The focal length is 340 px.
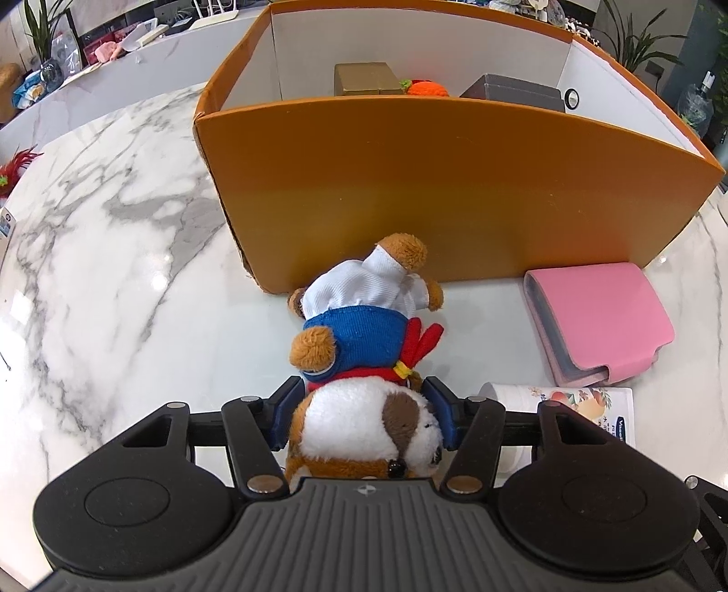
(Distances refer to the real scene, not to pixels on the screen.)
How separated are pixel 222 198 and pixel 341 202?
49 millimetres

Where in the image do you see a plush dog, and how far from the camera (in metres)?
(365,328), 0.122 metres

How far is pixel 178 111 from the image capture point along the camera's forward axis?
0.310 m

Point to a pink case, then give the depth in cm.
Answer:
(601, 319), 16.3 cm

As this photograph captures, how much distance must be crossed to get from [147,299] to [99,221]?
12.1 centimetres

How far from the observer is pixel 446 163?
119mm

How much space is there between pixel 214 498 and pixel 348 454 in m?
0.051

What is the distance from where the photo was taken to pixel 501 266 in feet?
0.614

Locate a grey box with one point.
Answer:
[514, 92]

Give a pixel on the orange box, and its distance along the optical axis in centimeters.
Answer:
(456,191), 13.4 centimeters

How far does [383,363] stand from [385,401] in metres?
0.019

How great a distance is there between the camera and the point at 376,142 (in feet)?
0.358

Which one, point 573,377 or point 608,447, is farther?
point 573,377

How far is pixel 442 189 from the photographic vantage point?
0.132 meters

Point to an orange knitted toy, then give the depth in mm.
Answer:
(427, 87), 247 mm

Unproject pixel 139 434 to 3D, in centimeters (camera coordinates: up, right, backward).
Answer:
(-3.4, -6.1, -7.2)

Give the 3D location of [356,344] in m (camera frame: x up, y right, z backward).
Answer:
(-0.013, -0.004, -0.120)

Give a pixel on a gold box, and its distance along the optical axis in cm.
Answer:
(367,79), 21.2 cm

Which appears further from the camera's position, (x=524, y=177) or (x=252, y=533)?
(x=524, y=177)

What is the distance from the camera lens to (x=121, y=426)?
0.152 metres

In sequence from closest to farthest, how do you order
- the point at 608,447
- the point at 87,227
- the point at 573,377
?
the point at 608,447 → the point at 573,377 → the point at 87,227

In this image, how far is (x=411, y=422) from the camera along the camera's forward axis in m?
0.105

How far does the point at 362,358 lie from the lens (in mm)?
120
